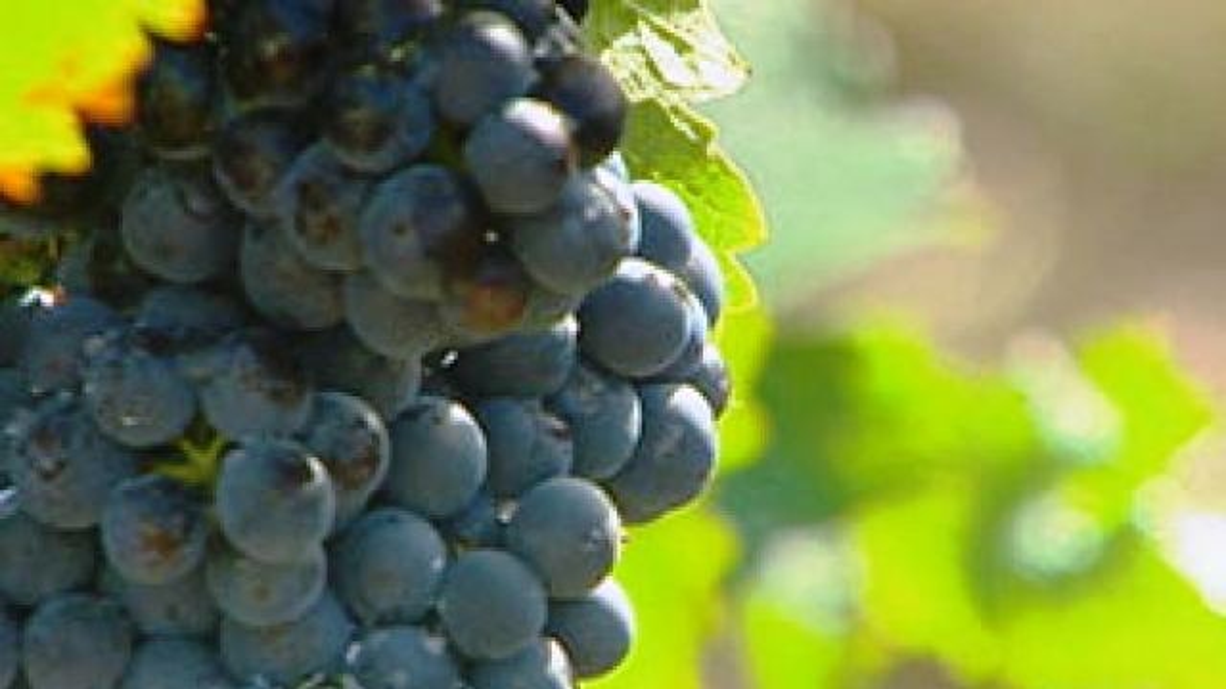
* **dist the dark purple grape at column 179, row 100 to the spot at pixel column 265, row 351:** 3.2 cm
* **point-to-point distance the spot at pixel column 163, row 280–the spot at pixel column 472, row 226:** 4.1 cm
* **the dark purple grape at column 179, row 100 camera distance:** 66.6 cm
